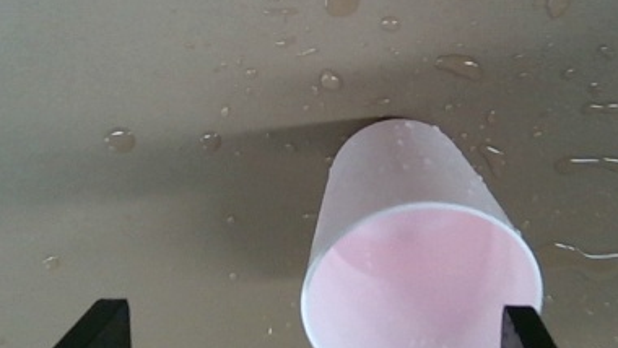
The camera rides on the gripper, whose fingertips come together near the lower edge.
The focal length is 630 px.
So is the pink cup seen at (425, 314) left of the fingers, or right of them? right
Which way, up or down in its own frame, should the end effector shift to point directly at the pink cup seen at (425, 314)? down
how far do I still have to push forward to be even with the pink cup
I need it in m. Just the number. 0.074
